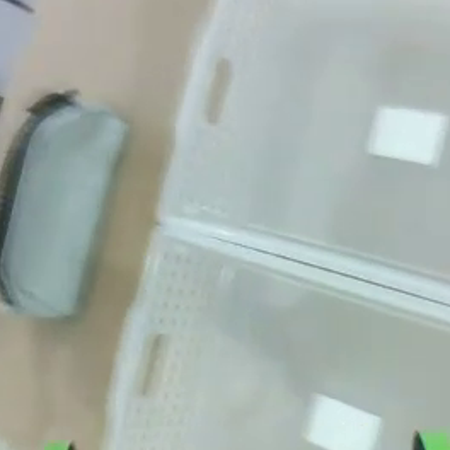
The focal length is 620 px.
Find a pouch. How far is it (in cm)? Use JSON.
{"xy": [51, 227], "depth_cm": 58.4}
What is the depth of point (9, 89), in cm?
75.3
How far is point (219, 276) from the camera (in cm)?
48.8
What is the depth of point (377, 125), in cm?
42.4
